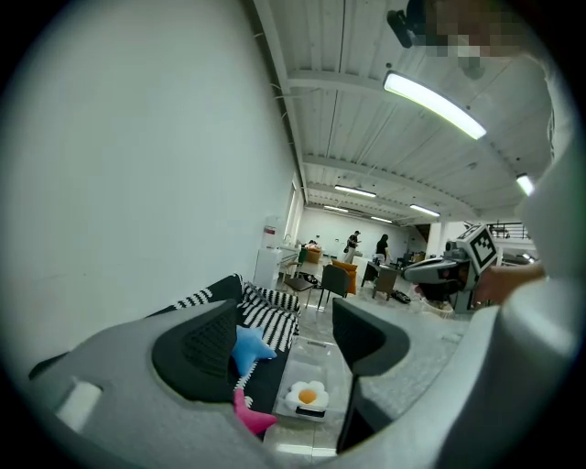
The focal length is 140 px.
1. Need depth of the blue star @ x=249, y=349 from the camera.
60.9 cm from the camera.
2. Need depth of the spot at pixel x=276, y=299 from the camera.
The depth is 125.1 cm.
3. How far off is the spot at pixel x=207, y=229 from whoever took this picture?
Around 83.1 cm.
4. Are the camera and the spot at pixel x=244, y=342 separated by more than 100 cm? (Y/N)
N
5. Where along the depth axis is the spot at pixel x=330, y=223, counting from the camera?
456.9 cm or so.
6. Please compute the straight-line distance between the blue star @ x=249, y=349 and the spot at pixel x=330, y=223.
Looks like 437.5 cm.
